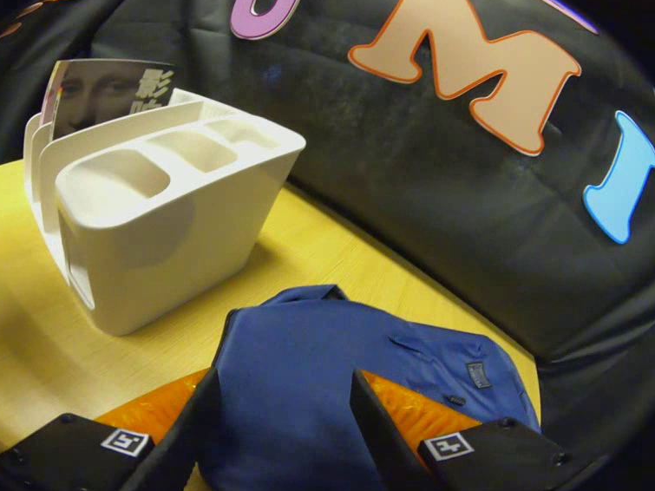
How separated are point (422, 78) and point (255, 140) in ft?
1.002

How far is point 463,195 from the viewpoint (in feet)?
1.447

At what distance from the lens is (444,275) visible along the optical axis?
1.780ft

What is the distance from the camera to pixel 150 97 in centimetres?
24.9

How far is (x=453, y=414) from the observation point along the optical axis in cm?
8.9

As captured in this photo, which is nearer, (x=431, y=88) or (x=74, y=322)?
(x=74, y=322)

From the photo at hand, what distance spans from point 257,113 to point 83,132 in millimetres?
384

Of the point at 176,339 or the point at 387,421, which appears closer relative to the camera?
the point at 387,421

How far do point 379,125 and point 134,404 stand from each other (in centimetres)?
50.7

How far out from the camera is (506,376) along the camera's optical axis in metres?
0.300

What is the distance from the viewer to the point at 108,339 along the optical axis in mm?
200

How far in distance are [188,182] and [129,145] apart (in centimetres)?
8.1

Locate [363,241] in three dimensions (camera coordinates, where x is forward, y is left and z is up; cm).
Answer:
(55.8, -7.4, 0.9)

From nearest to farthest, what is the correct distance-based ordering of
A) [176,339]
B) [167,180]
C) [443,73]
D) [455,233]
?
1. [167,180]
2. [176,339]
3. [443,73]
4. [455,233]

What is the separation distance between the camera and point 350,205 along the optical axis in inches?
21.90

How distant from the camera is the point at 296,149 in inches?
9.61

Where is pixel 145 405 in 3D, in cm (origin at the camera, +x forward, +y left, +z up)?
(8.0, 7.5, -7.7)

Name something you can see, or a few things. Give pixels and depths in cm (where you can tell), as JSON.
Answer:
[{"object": "blue schoolbag", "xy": [312, 382]}, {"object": "white bookshelf", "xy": [156, 208], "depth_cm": 14.0}, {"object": "dark-covered book", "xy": [108, 91]}]
